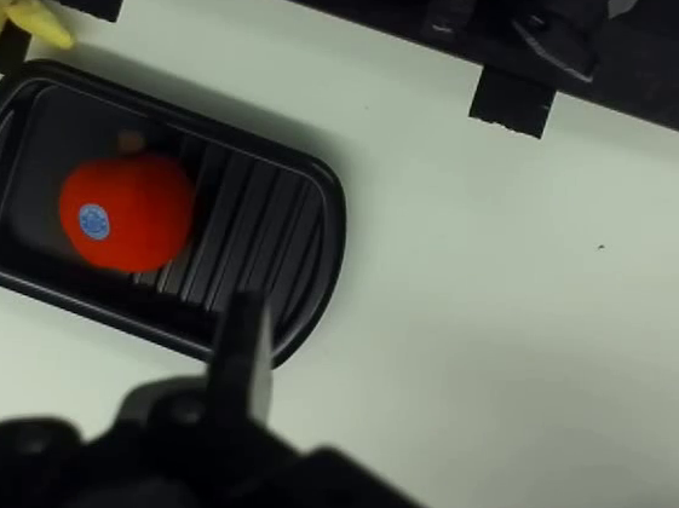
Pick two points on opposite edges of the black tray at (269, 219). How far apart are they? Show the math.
True size ≈ 15.1 cm
Edges: (108, 324), (187, 111)
Size in the image = √((187 − 108)² + (324 − 111)²) = 227 px
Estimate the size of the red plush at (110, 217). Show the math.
True size ≈ 7.8 cm
Edges: (62, 225), (191, 205)
Size in the image = √((191 − 62)² + (225 − 205)²) = 131 px
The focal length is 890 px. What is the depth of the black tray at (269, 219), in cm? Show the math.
Depth = focal length × true size / size in the image = 890 × 15.1 / 227 = 59.2 cm
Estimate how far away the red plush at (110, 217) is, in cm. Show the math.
Depth = focal length × true size / size in the image = 890 × 7.8 / 131 = 53.0 cm
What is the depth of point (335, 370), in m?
0.608
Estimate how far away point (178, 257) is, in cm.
59.5
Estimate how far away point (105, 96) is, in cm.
56.6
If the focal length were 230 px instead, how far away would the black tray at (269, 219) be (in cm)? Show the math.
Depth = focal length × true size / size in the image = 230 × 15.1 / 227 = 15.3 cm
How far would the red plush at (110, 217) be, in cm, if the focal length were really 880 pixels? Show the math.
Depth = focal length × true size / size in the image = 880 × 7.8 / 131 = 52.4 cm
